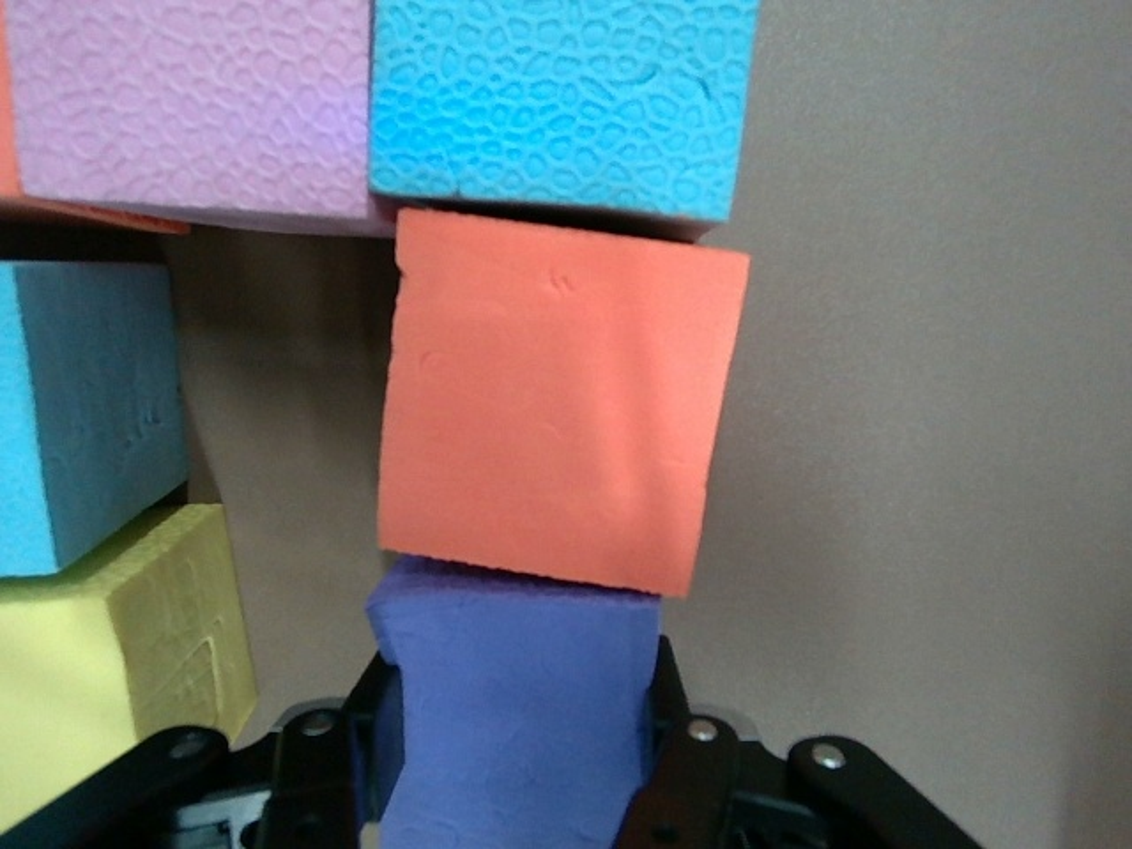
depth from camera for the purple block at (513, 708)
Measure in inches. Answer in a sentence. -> The purple block at (513, 708) appears at a camera distance of 5 in.
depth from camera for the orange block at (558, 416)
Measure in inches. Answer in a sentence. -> The orange block at (558, 416) appears at a camera distance of 5 in.
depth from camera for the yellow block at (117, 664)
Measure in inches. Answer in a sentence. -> The yellow block at (117, 664) appears at a camera distance of 5 in.
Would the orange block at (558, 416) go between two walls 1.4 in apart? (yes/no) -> no
